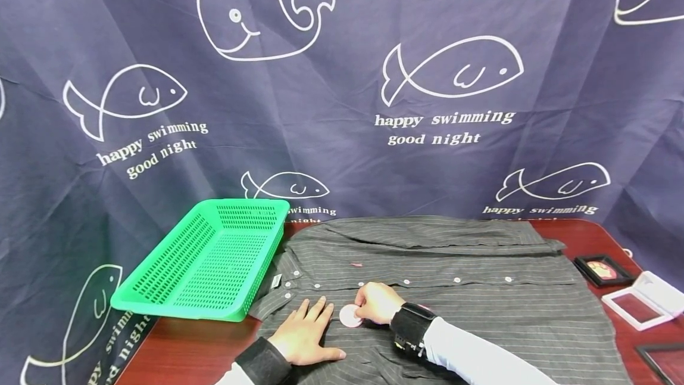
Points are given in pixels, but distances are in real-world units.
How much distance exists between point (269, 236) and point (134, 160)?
1.071 ft

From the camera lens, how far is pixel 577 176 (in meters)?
0.610

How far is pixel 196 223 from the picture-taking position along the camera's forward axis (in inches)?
28.81

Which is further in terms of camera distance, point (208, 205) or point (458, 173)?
point (208, 205)

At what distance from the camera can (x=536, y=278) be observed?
567mm

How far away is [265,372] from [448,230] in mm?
515

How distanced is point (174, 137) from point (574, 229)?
1000 millimetres

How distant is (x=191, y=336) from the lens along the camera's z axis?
0.550 m

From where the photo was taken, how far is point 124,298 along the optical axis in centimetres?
53.1

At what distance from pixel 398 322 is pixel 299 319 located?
0.189m

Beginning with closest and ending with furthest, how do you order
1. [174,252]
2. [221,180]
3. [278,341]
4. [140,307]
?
1. [278,341]
2. [140,307]
3. [174,252]
4. [221,180]

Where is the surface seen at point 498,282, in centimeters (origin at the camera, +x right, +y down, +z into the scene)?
(32.2, 20.6, 57.1)

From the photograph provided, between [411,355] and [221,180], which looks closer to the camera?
[411,355]

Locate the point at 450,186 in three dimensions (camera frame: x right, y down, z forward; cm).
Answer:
(25.8, -1.5, 66.4)

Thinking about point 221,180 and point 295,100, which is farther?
point 221,180

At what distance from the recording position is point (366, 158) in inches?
25.07

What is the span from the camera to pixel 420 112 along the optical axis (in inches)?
21.20

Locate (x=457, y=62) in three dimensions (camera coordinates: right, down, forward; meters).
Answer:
(0.196, -0.244, 0.480)

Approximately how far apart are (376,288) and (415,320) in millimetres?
93

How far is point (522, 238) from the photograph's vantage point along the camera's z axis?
63.0cm

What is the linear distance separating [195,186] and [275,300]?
0.400m

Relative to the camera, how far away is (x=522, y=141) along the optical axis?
55.4 cm

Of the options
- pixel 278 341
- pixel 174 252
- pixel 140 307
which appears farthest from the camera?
pixel 174 252
